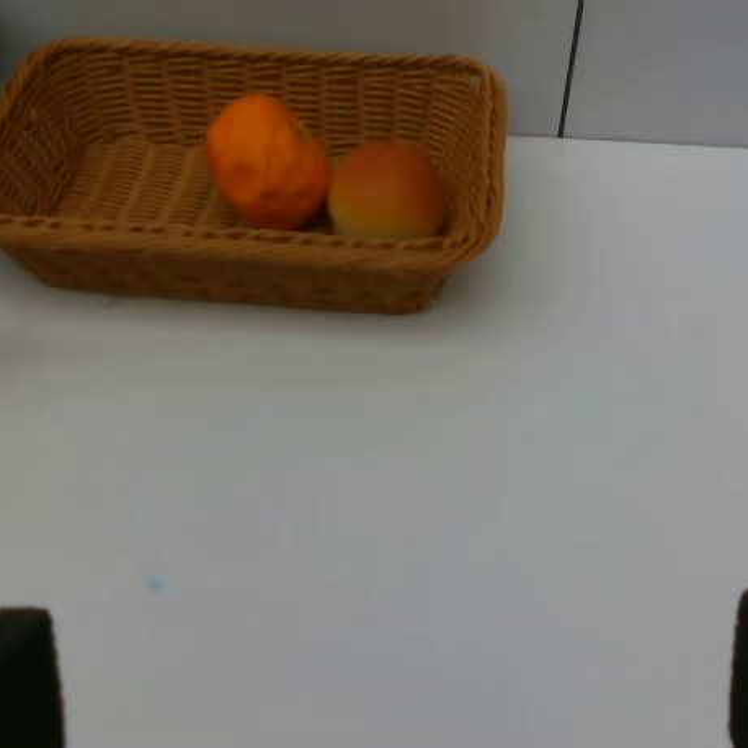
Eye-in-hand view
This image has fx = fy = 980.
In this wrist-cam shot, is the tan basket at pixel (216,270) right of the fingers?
no

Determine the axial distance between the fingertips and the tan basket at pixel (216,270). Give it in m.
The tan basket at pixel (216,270) is 0.403 m ahead.

